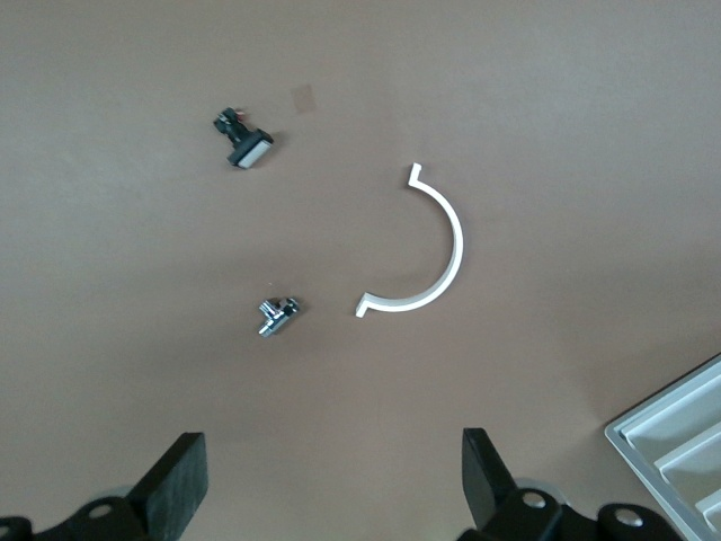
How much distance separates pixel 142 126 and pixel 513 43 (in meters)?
0.43

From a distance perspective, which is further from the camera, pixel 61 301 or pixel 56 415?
pixel 56 415

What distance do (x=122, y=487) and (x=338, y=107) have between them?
0.61 m

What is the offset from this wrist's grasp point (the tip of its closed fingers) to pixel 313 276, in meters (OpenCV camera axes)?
(-0.052, -0.061, 0.381)

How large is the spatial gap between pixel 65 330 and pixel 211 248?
9.29 inches

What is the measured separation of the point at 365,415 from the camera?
0.59 m

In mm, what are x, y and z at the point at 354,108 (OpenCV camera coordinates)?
(-11, -190, 498)

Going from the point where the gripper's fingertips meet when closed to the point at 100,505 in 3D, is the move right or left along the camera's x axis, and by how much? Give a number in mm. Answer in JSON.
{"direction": "left", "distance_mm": 53}

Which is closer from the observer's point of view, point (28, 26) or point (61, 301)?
point (28, 26)

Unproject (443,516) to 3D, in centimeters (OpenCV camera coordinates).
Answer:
(11.3, 34.4, 61.9)

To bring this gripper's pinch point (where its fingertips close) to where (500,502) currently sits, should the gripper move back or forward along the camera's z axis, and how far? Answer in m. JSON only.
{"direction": "back", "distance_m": 0.053}

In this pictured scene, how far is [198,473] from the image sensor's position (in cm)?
14.5

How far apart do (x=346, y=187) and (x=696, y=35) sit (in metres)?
0.41

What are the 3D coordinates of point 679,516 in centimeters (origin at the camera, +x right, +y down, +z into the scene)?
(31.3, 23.9, 43.0)

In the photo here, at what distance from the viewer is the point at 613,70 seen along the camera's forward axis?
18.74 inches

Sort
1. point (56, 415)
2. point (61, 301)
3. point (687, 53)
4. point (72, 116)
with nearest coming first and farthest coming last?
point (687, 53)
point (72, 116)
point (61, 301)
point (56, 415)

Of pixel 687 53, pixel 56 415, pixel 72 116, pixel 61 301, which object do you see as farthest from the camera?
pixel 56 415

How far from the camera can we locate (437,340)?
55.7cm

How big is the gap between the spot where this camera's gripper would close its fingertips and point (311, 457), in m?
0.48

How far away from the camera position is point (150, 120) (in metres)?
0.51

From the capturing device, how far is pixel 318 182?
0.52 meters

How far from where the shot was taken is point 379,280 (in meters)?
0.54

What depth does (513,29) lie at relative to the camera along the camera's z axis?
0.47m

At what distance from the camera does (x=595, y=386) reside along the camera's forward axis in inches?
22.15

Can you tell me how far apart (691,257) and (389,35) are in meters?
0.44

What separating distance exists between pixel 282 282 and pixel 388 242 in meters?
0.14

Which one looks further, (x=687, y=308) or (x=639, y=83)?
(x=687, y=308)
